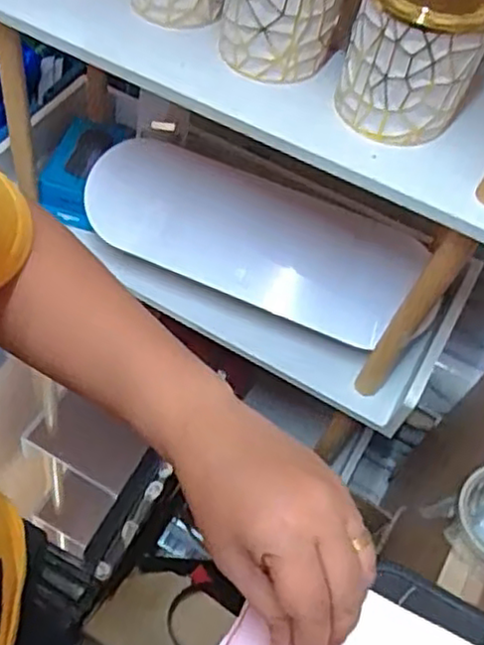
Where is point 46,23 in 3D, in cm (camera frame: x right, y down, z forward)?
(-18.6, -28.3, 63.6)

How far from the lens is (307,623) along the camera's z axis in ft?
1.03

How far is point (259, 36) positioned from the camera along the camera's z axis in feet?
1.94

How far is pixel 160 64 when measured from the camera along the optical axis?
0.61 m

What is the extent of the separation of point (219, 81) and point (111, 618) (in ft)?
2.16

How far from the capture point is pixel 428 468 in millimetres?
1222

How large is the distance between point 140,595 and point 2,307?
58.8 centimetres

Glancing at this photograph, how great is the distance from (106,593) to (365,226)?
1.856 feet

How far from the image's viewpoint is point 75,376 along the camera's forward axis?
0.40m

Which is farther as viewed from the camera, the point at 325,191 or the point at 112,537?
the point at 325,191

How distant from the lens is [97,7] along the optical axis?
0.65 meters

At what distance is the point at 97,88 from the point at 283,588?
851 millimetres

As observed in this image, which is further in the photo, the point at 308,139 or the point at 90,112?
the point at 90,112

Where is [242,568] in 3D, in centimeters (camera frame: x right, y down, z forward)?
(-0.1, 11.9, 33.3)

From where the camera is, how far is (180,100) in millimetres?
602

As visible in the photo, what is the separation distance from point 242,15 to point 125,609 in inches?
27.66

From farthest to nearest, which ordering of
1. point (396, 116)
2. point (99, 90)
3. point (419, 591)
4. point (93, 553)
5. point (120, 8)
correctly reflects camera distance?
point (99, 90) → point (93, 553) → point (120, 8) → point (396, 116) → point (419, 591)

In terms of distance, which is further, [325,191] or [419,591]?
[325,191]

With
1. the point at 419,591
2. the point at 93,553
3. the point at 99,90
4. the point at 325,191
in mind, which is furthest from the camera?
the point at 99,90

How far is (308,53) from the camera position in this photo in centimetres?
60.2

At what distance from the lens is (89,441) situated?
1274mm

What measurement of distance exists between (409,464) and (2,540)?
0.90m

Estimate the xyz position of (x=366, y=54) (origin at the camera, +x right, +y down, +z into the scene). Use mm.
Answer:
(95, -209, 549)
